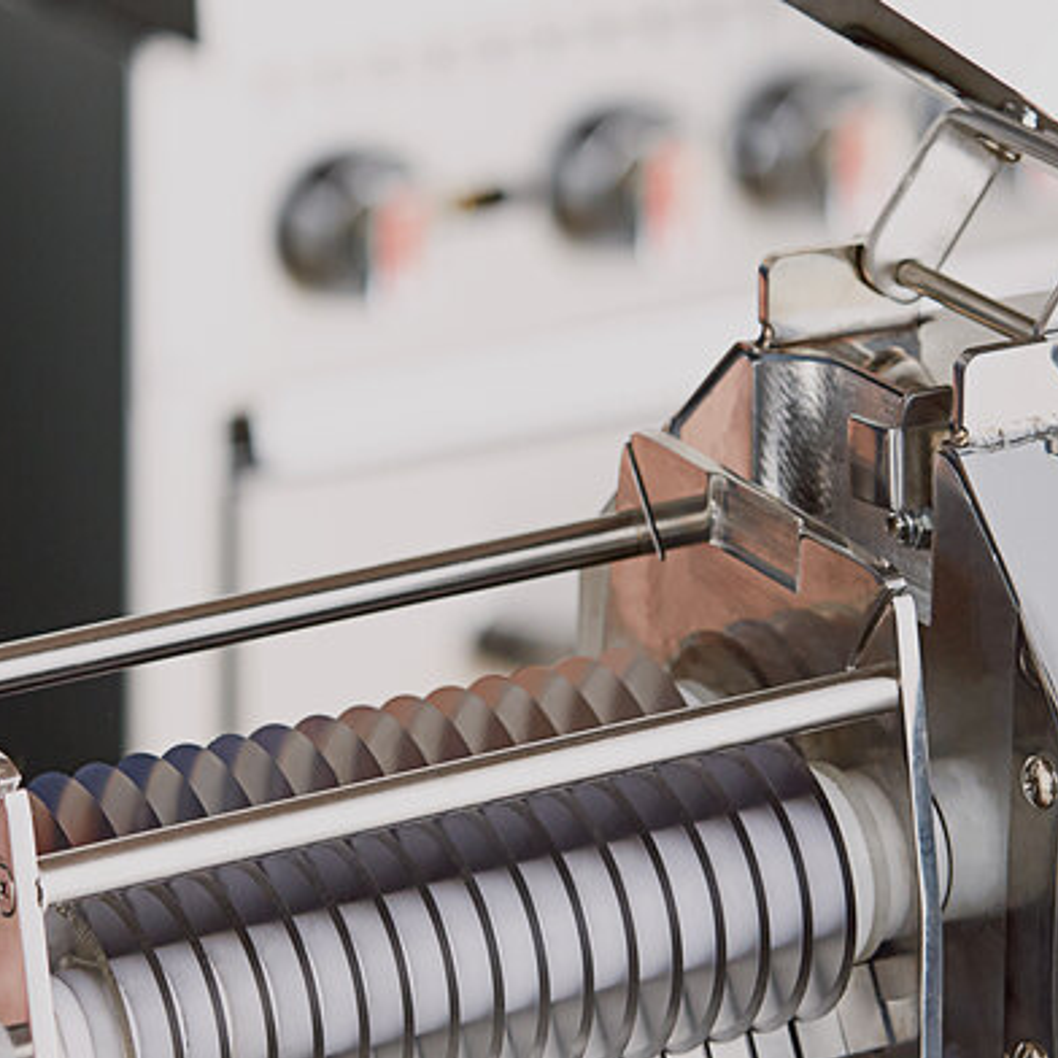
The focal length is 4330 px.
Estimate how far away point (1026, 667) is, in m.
0.729
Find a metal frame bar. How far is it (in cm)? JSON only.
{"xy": [298, 605], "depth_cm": 76.8}
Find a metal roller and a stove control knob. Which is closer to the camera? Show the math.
Metal roller: pixel (446, 921), depth ≈ 72.2 cm
Stove control knob: pixel (821, 147), depth ≈ 168.3 cm
Depths: 72.2 < 168.3
Answer: metal roller
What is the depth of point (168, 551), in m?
1.592
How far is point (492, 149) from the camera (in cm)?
160.8
